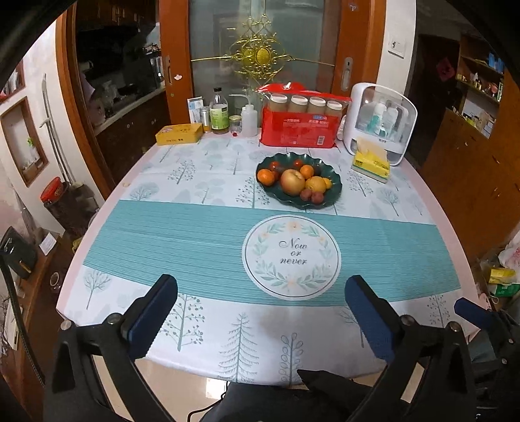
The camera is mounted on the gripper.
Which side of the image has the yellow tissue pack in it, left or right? Right
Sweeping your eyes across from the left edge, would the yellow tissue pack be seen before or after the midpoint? After
